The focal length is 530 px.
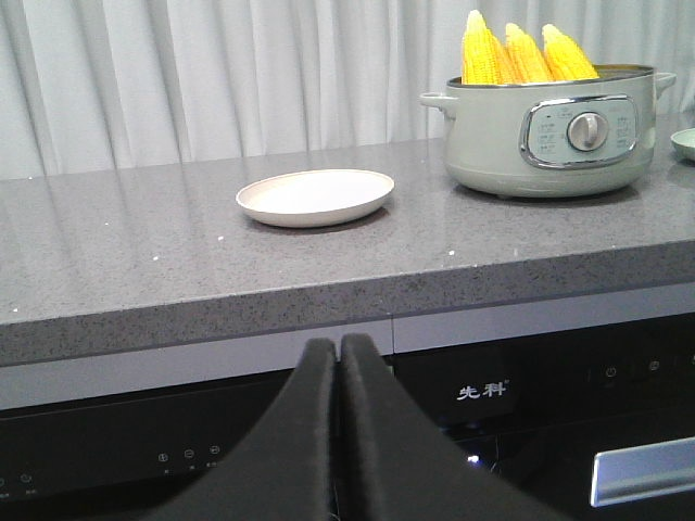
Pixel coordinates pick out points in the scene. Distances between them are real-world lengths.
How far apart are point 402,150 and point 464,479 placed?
0.965 meters

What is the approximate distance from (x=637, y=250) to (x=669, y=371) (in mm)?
161

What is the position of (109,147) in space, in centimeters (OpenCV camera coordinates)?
(-43.4, -18.0, 104.6)

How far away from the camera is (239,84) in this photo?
40.81 inches

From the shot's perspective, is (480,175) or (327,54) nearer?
(480,175)

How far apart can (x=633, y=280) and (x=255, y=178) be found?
0.572m

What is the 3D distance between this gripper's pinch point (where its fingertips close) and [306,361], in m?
0.018

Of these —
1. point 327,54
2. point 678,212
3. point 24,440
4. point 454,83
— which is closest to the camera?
point 24,440

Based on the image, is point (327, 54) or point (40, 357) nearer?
point (40, 357)

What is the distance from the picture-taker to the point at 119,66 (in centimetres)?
98.4

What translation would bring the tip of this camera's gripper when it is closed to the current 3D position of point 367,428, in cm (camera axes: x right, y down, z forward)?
(0.5, -0.2, -3.8)

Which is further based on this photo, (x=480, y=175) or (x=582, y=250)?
(x=480, y=175)

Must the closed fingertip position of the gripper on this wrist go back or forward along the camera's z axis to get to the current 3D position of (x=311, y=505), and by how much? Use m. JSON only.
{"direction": "back", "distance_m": 0.060}

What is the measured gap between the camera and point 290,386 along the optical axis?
94 mm

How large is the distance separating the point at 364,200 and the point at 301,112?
0.440 m

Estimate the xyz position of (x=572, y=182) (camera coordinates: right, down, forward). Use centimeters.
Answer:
(25.7, -6.2, 58.8)

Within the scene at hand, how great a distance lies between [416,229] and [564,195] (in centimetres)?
17.4

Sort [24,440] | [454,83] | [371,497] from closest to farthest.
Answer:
[371,497] < [24,440] < [454,83]

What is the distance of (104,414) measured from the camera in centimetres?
50.0

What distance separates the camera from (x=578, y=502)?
2.004ft

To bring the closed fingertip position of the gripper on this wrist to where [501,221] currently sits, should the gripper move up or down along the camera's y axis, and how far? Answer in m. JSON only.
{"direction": "up", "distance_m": 0.050}

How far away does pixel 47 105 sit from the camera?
39.23 inches

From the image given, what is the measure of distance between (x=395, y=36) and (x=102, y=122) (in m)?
0.573

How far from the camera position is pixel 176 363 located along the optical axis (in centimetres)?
49.1

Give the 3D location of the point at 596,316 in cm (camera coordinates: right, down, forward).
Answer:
(25.3, 7.4, 52.7)

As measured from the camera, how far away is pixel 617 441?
23.08 inches

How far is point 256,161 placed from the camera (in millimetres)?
1018
